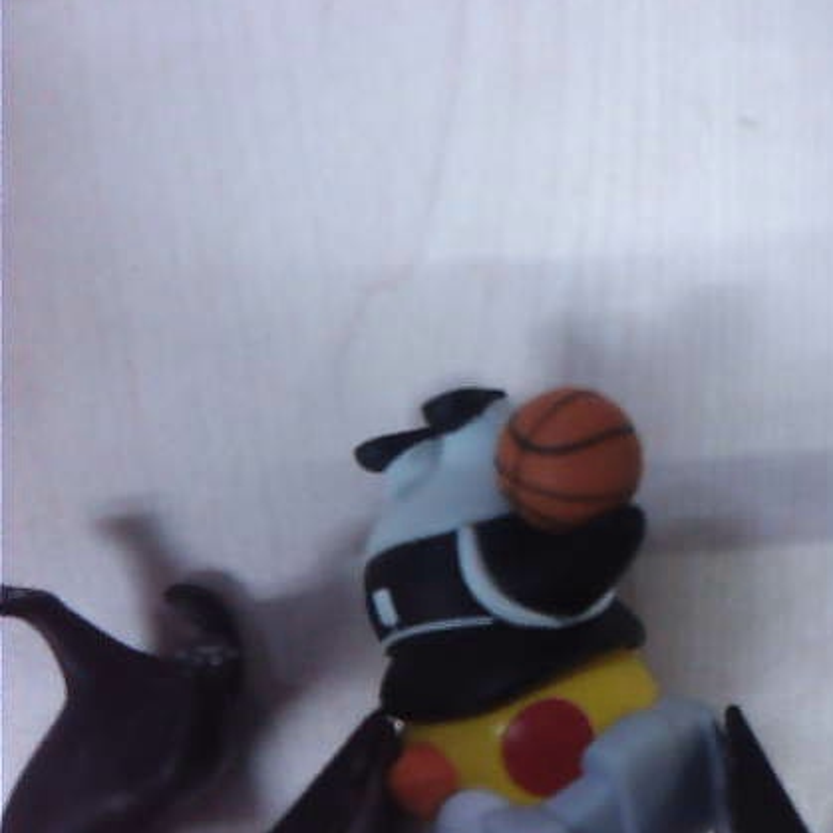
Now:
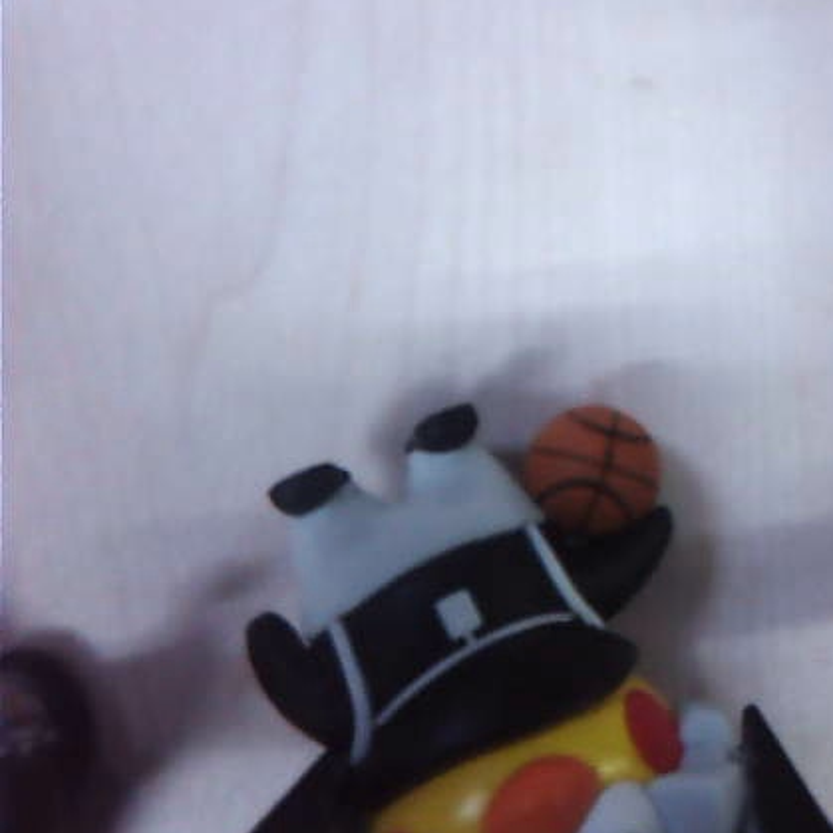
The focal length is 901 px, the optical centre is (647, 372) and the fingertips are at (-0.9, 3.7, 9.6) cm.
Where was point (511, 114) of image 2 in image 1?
[634, 127]
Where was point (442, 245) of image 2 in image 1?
[569, 236]
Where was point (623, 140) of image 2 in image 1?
[729, 158]
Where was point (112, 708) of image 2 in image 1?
[260, 643]
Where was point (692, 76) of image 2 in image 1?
[793, 110]
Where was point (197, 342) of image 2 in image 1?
[356, 318]
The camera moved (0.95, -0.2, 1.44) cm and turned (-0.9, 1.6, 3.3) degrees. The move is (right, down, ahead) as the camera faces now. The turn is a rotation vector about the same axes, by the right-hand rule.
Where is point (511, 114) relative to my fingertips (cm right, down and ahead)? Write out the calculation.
Match in image 1: (634, 127)
Lens distortion: small
Without the rotation = (634, 127) rotated by (0.9, -1.6, -3.3) degrees = (594, 113)
Disparity in x = 594 - 511 = 83 px
Pixels from centre = 594 - 647 = -53 px
Depth = (focal length * move right - pixels from centre * move ahead) / disparity = (901 * 0.95 - (-53) * 1.44) / 83 = (855.95 - (-76.32)) / 83 = 932.27 / 83 = 11.2 cm
Right of the camera = (x - centre x) * depth / focal length = (511 - 647) * 11.2 / 901 = -1.7 cm
Down from the camera = (y - centre y) * depth / focal length = (114 - 372) * 11.2 / 901 = -3.2 cm
Offset = (right, down, depth) - fingertips = (-1.7, -3.2, 11.2) - (-0.9, 3.7, 9.6) = (-0.8, -6.9, 1.6) cm
Is that point where the fingertips would close? no
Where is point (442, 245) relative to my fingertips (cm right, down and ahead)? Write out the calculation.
Match in image 1: (569, 236)
Lens distortion: small
Without the rotation = (569, 236) rotated by (0.9, -1.6, -3.3) degrees = (535, 227)
Disparity in x = 535 - 442 = 93 px
Pixels from centre = 535 - 647 = -112 px
Depth = (focal length * move right - pixels from centre * move ahead) / disparity = (901 * 0.95 - (-112) * 1.44) / 93 = (855.95 - (-161.28)) / 93 = 1017.23 / 93 = 10.9 cm
Right of the camera = (x - centre x) * depth / focal length = (442 - 647) * 10.9 / 901 = -2.5 cm
Down from the camera = (y - centre y) * depth / focal length = (245 - 372) * 10.9 / 901 = -1.5 cm
Offset = (right, down, depth) - fingertips = (-2.5, -1.5, 10.9) - (-0.9, 3.7, 9.6) = (-1.6, -5.2, 1.3) cm
Is that point where the fingertips would close? no
